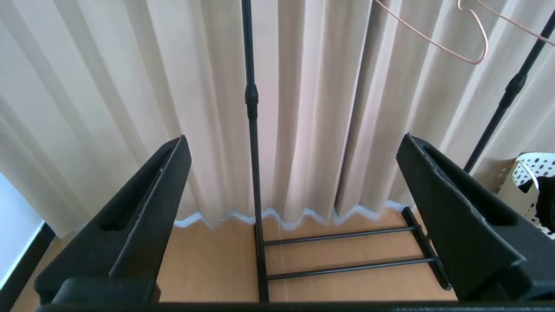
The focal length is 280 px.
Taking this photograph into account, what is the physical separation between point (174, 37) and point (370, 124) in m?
0.74

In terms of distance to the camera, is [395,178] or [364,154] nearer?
[364,154]

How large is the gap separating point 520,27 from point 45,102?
1543 mm

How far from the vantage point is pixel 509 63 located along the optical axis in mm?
977

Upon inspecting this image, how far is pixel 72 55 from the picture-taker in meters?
0.84

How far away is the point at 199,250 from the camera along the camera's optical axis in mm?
1308

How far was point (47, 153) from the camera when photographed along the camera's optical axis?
1077 millimetres

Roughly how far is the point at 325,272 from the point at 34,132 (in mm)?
1235

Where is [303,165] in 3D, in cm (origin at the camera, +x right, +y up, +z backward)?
(11.8, -4.3, -118.5)

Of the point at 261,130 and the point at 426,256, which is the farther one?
the point at 426,256

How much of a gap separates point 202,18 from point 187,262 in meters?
1.00

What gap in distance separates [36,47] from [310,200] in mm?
1149

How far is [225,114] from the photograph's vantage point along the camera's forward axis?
40.74 inches

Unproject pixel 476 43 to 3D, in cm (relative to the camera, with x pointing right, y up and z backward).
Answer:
(63.7, 35.1, -89.5)

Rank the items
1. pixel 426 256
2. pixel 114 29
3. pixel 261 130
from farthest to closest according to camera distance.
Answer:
pixel 426 256 > pixel 261 130 > pixel 114 29

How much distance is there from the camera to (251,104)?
2.361 ft

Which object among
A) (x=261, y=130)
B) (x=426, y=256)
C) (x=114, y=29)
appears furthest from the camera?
(x=426, y=256)

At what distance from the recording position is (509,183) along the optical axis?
1.22 metres

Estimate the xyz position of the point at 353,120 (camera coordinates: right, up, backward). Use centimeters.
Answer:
(28.3, 12.3, -103.4)

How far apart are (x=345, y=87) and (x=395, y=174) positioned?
60.2cm

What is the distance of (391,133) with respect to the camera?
1103mm

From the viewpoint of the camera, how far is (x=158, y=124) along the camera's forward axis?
1026mm
